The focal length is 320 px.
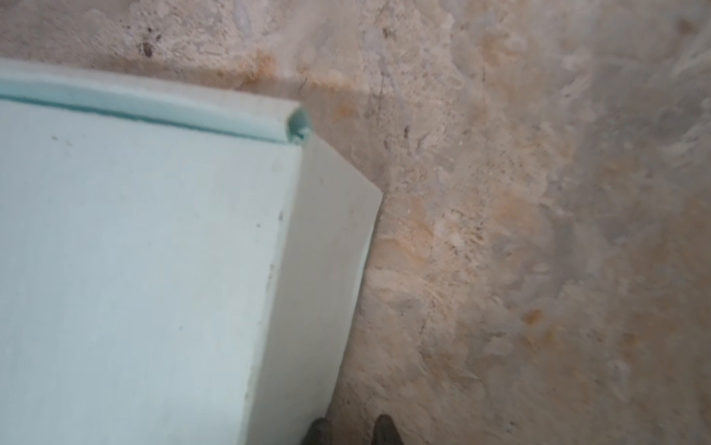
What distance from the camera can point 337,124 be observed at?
0.112 m

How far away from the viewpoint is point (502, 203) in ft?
0.337

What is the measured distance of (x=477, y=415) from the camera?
9.2 cm

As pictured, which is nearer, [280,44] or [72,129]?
[72,129]

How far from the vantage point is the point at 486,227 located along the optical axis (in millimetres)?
102

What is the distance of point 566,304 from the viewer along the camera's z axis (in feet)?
0.315

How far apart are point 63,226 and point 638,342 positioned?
157 mm

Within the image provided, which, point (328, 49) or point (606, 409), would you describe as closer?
point (606, 409)

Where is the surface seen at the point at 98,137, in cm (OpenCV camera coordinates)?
(-6.3, -1.9, 7.9)

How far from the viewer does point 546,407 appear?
0.299 feet

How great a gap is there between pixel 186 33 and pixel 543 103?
0.127 m

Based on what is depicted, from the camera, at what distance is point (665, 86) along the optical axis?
0.343 ft

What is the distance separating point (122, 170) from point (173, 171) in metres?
0.014

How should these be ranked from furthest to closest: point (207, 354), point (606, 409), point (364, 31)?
point (364, 31)
point (606, 409)
point (207, 354)

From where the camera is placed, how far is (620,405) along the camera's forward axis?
90mm

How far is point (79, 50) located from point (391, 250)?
13.9 cm

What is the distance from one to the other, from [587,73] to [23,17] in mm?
209

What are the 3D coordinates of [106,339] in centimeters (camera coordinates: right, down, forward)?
(-5.8, 2.5, 7.1)

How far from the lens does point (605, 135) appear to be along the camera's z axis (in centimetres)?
10.4

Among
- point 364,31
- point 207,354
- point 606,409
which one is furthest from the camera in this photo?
point 364,31

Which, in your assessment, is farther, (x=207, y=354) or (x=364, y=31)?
(x=364, y=31)

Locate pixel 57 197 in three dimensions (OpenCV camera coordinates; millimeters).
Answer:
(-74, -6, 78)

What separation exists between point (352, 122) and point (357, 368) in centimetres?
7.5
